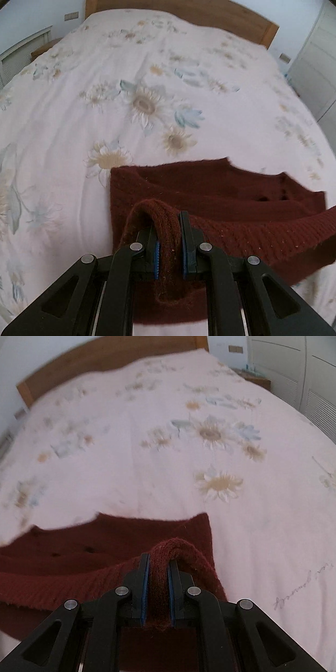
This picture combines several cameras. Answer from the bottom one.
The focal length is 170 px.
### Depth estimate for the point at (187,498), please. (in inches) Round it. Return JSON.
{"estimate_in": 11}

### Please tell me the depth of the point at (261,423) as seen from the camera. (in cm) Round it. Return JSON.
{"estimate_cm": 38}

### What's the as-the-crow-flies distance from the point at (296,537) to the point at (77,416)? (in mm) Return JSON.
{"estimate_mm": 912}

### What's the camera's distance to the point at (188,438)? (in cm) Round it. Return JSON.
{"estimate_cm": 37}

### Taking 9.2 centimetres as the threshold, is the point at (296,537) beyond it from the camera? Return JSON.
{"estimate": true}

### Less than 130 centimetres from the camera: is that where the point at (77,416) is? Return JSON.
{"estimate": true}

